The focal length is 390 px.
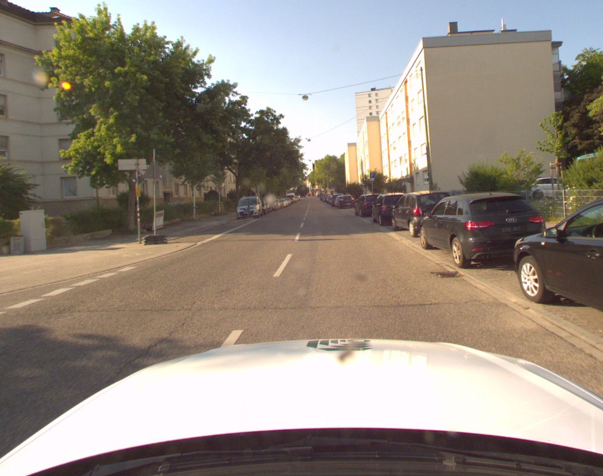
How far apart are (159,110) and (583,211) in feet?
62.2

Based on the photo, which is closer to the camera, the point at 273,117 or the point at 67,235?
the point at 67,235

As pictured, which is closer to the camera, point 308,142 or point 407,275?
point 407,275

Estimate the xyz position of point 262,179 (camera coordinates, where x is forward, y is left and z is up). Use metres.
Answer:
(59.80, 5.81, 8.99)

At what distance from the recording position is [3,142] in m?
29.7

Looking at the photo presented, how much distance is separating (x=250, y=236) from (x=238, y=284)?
30.1ft

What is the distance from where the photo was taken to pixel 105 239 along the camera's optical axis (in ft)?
63.3

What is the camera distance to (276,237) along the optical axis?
15923 millimetres

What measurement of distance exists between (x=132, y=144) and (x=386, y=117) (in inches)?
2135

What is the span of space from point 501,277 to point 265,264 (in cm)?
531

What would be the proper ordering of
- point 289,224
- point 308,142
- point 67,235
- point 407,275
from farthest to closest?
point 308,142 → point 289,224 → point 67,235 → point 407,275

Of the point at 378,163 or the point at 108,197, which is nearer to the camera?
the point at 108,197

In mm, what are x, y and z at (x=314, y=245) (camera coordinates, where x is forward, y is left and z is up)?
(12779, -467, -217)

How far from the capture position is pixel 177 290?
7107 mm

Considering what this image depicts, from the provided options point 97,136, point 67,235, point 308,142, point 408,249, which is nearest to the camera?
point 408,249

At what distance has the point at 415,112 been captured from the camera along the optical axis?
41092mm

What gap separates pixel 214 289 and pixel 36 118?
3280 cm

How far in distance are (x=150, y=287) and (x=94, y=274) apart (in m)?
2.69

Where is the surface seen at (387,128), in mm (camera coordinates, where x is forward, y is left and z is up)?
(63988, -14840, 18468)

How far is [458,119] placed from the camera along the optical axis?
35.2 meters

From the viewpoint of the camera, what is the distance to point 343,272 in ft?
26.3

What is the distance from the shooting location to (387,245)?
11917mm

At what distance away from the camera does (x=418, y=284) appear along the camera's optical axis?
21.9 feet
